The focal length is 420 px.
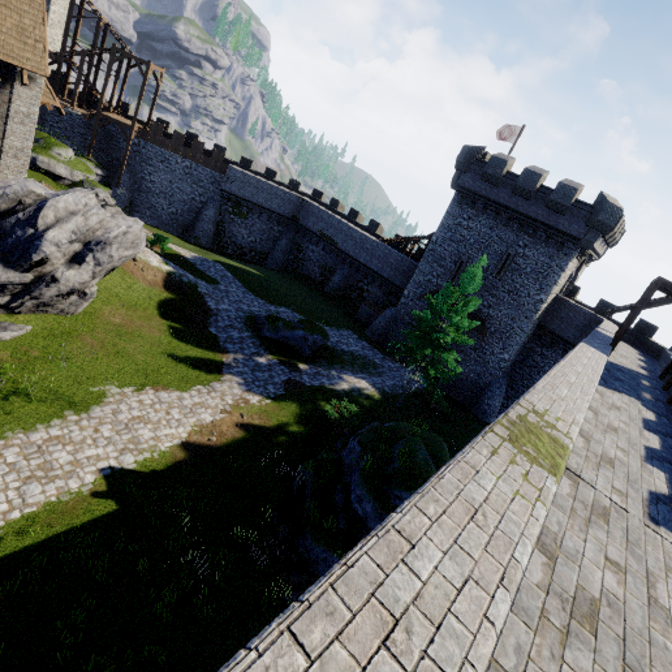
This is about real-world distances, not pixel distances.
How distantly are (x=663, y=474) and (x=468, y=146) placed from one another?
26101 millimetres

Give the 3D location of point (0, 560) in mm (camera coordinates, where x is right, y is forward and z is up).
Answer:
(-8430, 11628, -5623)

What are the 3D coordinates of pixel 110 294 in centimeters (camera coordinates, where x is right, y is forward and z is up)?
(-1162, 2238, 222)

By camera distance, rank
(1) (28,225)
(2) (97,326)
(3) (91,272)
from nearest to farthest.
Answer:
(1) (28,225), (3) (91,272), (2) (97,326)

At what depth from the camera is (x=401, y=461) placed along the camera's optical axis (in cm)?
1572

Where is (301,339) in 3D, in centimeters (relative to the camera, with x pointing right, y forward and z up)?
(-211, 2684, -12)

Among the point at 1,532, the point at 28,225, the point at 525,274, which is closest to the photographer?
the point at 1,532

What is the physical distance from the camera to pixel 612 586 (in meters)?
5.23

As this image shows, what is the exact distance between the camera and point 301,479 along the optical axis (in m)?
17.4

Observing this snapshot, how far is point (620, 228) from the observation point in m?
28.5

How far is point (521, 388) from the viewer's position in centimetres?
3200

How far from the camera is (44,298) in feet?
58.4

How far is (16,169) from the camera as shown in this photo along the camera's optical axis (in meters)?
18.8

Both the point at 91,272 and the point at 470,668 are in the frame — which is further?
the point at 91,272

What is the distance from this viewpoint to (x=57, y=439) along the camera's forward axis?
1509cm

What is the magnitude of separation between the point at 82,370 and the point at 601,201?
29554 mm

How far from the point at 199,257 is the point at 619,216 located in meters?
30.8

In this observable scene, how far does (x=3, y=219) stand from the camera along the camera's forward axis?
54.0ft

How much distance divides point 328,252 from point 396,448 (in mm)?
28816

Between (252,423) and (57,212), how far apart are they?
11.8 meters

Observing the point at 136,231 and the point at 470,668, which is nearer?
the point at 470,668

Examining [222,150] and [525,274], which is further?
[222,150]

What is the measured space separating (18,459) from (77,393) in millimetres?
3485
